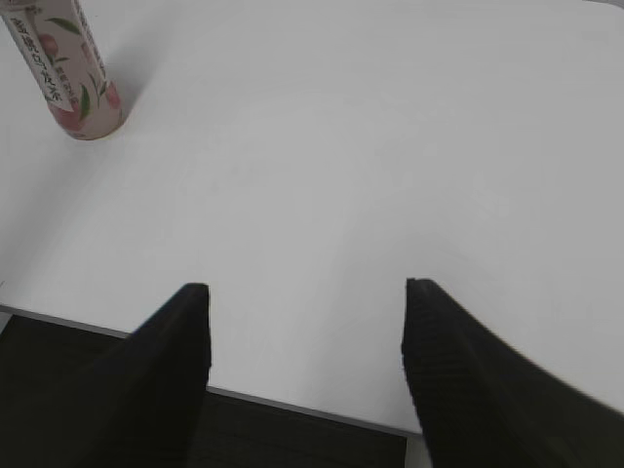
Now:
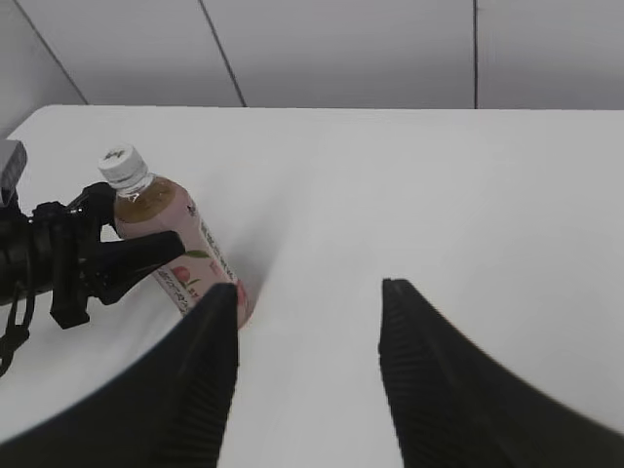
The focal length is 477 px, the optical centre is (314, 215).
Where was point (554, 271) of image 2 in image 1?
[415, 90]
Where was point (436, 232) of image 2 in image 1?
[320, 59]
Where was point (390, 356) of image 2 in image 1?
on the gripper
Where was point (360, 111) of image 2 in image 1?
out of view
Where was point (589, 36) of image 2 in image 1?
out of view
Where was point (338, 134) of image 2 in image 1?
out of view
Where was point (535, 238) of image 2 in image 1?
[403, 67]
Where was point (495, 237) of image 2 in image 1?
[371, 65]
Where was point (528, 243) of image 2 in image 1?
[397, 70]
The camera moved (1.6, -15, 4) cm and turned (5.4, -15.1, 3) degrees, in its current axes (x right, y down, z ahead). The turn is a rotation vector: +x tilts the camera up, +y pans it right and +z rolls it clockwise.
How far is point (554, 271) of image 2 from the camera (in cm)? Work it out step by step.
In image 1: (415, 90)
Lens distortion: small
Without the rotation = (415, 90) rotated by (-5.4, 15.1, -3) degrees = (547, 119)
Disparity in y = 119 - 271 = -152 px
Pixels from centre = 119 - 215 = -96 px
Depth = (focal length * move down - pixels from centre * move ahead) / disparity = (477 * (-15) - (-96) * 4) / (-152) = (-7155 - (-384)) / (-152) = -6771 / (-152) = 44.5 cm
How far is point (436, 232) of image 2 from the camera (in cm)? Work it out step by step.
In image 1: (320, 59)
Lens distortion: small
Without the rotation = (320, 59) rotated by (-5.4, 15.1, -3) degrees = (440, 100)
Disparity in y = 100 - 232 = -132 px
Pixels from centre = 100 - 215 = -115 px
Depth = (focal length * move down - pixels from centre * move ahead) / disparity = (477 * (-15) - (-115) * 4) / (-132) = (-7155 - (-460)) / (-132) = -6695 / (-132) = 50.7 cm
